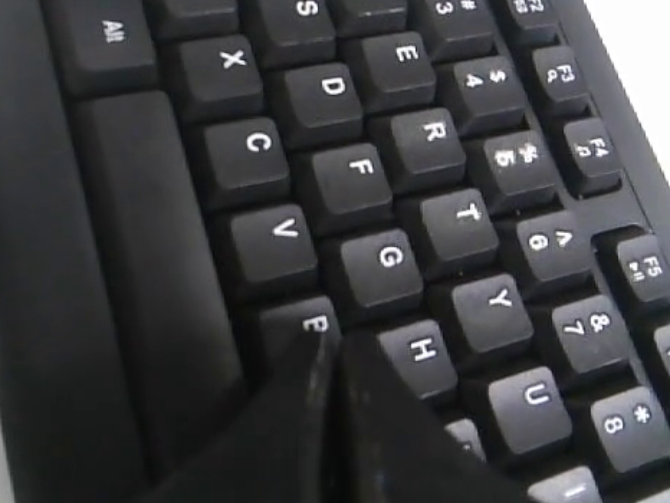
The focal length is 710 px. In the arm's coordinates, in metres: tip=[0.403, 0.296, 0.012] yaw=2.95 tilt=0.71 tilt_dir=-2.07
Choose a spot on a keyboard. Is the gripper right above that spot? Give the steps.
Keyboard: at (255, 127)
Going straight down, the gripper lands at: (325, 422)
Gap right in the image ~ -0.015 m
Gap up in the image ~ 0.056 m
Image right, in the arm's axes = (cos(yaw), sin(yaw)) = (cos(2.95), sin(2.95)) = (-0.982, 0.190)
Image up, in the arm's axes = (-sin(yaw), cos(yaw)) = (-0.190, -0.982)
Move = gap right * image right + gap up * image up = -0.015 * (-0.982, 0.190) + 0.056 * (-0.190, -0.982) = (0.004, -0.058) m
Target = tip + move = (0.403, 0.296) + (0.004, -0.058) = (0.407, 0.238) m
Length of the move = sqrt(0.004**2 + (-0.058)**2) = 0.058 m
Lined up (within 0.02 m)? 0.058 >= 0.02, so no
